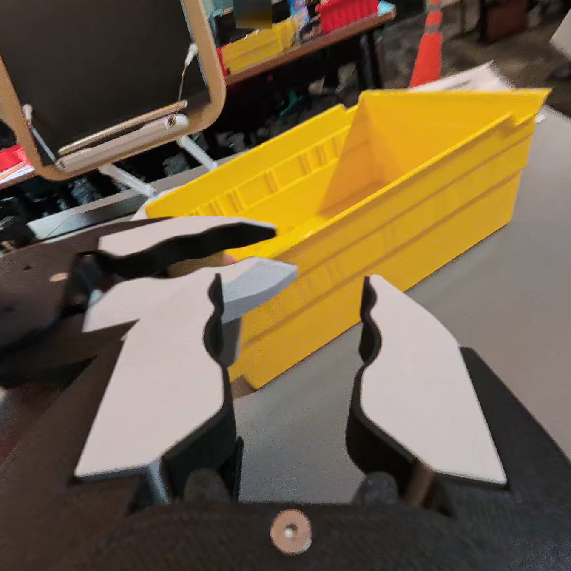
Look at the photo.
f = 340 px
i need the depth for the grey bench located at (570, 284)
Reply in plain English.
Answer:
The depth is 233 mm.
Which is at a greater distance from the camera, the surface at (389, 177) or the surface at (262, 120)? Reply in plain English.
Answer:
The surface at (262, 120) is more distant.
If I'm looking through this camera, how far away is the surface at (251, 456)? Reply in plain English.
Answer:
The surface at (251, 456) sits about 218 mm away.
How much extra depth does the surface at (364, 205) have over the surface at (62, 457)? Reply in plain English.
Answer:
Roughly 144 mm farther from the camera.
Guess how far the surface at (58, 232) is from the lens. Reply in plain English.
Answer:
Looks like 784 mm.
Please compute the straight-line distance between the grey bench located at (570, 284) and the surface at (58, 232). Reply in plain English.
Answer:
My estimate is 903 mm.
